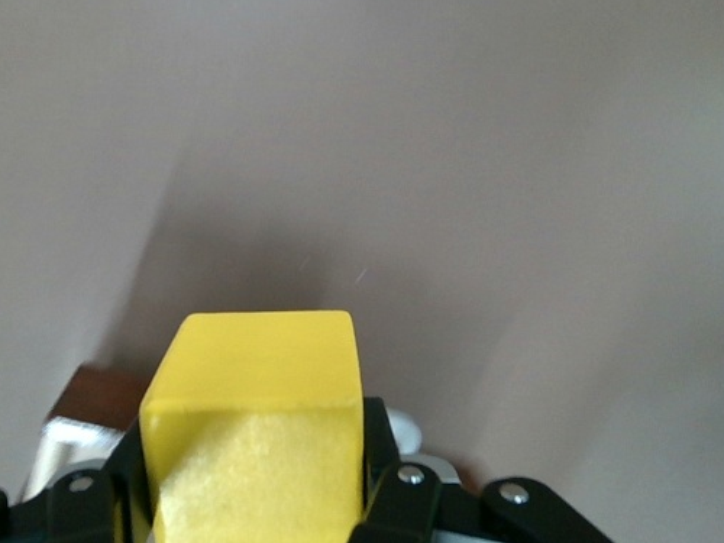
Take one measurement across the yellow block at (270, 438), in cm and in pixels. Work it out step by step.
Physical size: about 4.8 cm
Edge pixels: (142, 438), (361, 438)
Size in pixels = 361 - 142 = 219 px
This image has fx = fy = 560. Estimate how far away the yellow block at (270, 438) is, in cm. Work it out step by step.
Distance = focal length * physical size / size in pixels = 560 * 4.8 / 219 = 12.3 cm
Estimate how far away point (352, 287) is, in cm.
52.4
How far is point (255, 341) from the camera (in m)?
0.15
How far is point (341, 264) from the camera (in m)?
0.52
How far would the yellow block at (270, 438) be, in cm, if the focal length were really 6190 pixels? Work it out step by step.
Distance = focal length * physical size / size in pixels = 6190 * 4.8 / 219 = 135.7 cm
